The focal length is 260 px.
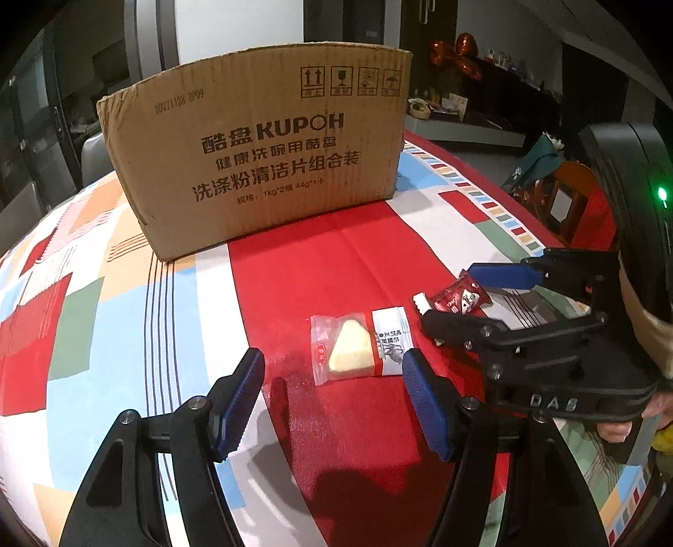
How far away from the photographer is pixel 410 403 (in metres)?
0.129

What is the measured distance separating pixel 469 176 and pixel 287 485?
15.47 inches

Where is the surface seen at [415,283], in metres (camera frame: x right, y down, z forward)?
(0.060, -0.002, 0.185)

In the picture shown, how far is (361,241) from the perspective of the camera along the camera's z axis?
0.213m

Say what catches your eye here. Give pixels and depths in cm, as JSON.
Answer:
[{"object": "white snack packet", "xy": [361, 349], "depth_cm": 14.1}]

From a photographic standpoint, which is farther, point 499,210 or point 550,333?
point 499,210

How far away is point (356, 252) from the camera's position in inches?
8.03

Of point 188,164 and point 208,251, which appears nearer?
point 188,164

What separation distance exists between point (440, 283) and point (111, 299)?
0.930 feet

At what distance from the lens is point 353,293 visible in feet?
0.586

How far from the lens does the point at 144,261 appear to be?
200 millimetres

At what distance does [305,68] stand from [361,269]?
15.2 centimetres

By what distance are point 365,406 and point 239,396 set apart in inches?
2.94

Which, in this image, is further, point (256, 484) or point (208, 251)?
point (208, 251)

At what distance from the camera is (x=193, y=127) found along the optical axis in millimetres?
126

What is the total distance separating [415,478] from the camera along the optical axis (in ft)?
0.336

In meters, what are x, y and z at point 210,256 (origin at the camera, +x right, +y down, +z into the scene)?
(-0.104, -0.025, 0.201)

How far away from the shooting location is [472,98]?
74.71 inches
